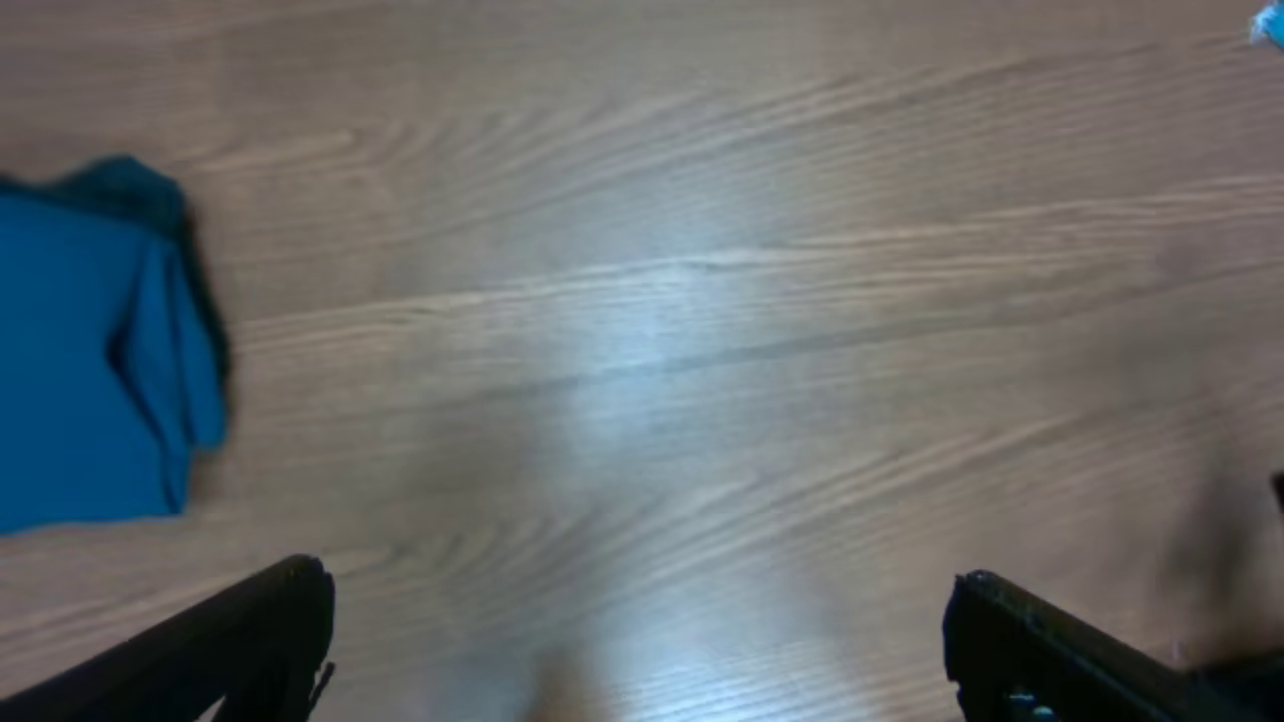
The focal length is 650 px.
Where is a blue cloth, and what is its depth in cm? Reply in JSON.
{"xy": [109, 329], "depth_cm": 32.7}
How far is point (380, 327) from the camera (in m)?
0.44
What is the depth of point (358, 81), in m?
0.45
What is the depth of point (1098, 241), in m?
0.51
